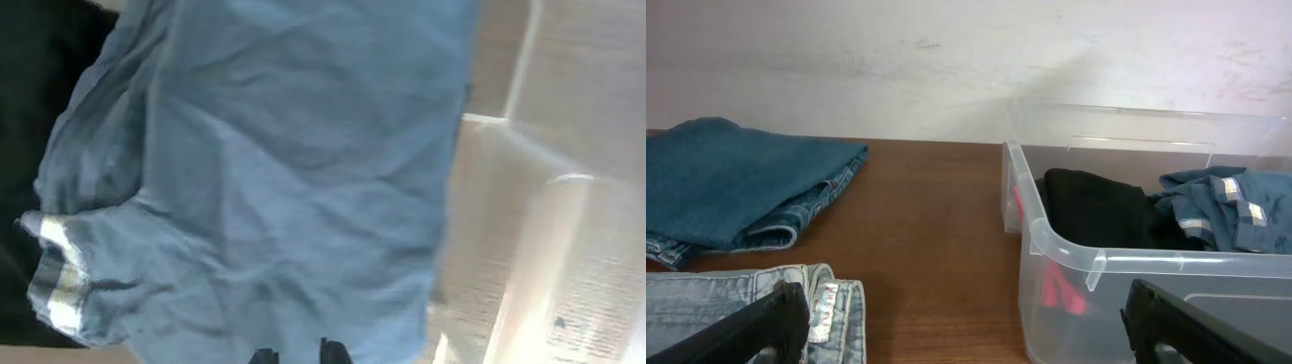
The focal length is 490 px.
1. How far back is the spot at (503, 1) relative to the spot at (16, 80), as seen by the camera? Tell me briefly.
Something like 35mm.
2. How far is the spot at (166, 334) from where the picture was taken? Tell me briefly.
Roughly 210mm from the viewpoint.
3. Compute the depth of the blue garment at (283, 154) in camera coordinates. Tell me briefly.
199mm or so.
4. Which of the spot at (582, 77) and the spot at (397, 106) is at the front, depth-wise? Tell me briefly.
Should be the spot at (397, 106).
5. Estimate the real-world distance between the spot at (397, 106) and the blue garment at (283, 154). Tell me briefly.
Roughly 50mm in a straight line.
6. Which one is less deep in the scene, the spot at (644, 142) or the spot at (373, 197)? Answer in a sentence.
The spot at (373, 197) sits closer.
